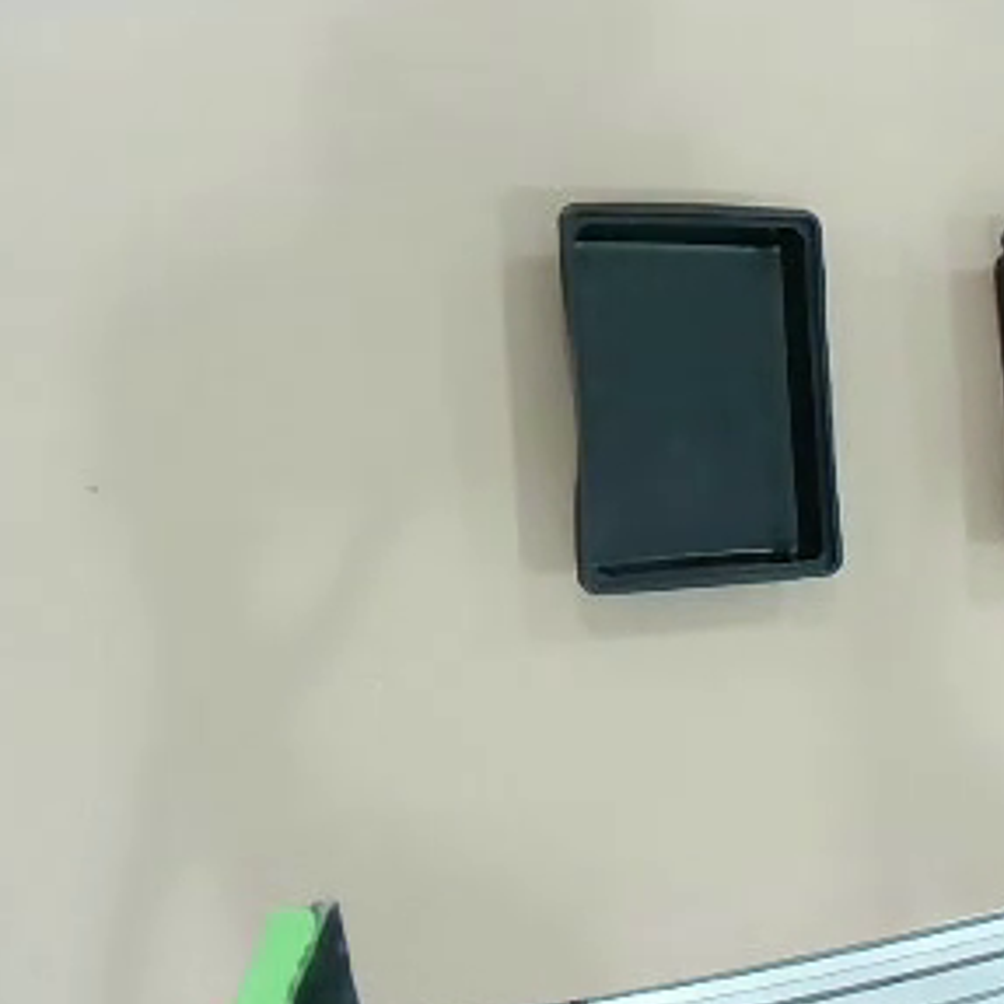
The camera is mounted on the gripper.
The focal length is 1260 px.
Query: If you measured the shallow black plastic tray at (697, 302) with a tape, what would you get along its longest side? Tell me briefly.
Result: About 0.188 m, I think.
Query: Does the shallow black plastic tray at (697, 302) measure less than 0.29 m from side to side?
Result: yep
